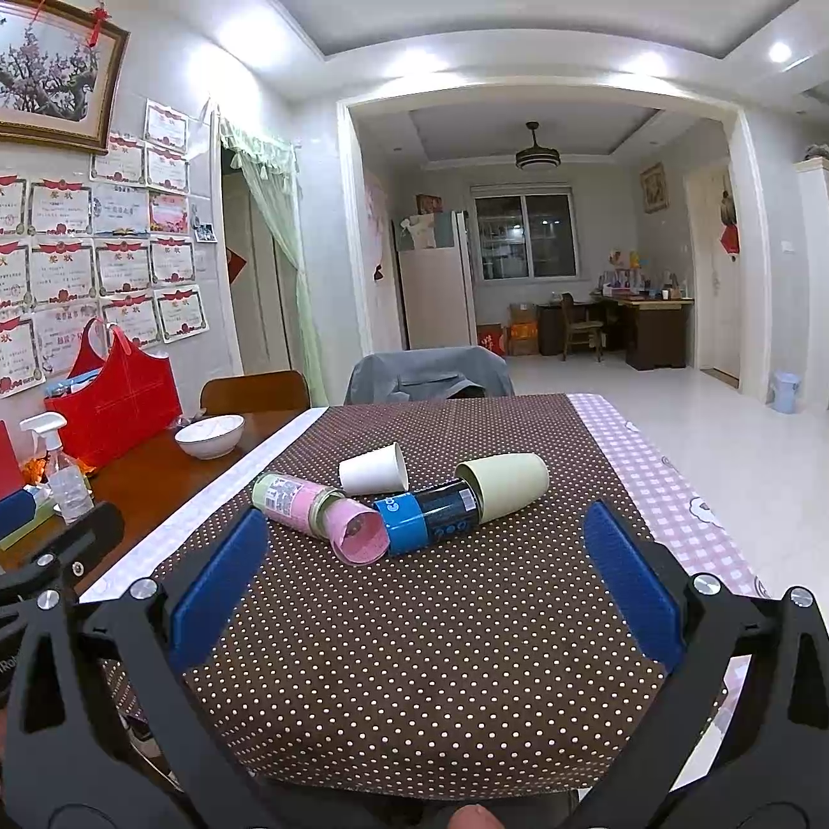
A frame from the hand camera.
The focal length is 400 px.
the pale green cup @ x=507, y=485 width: 7.1 centimetres.
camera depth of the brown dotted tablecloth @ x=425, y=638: 29.3 centimetres.
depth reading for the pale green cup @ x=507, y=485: 43.9 centimetres.
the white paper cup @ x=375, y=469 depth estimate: 52.9 centimetres.
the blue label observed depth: 40.2 centimetres.
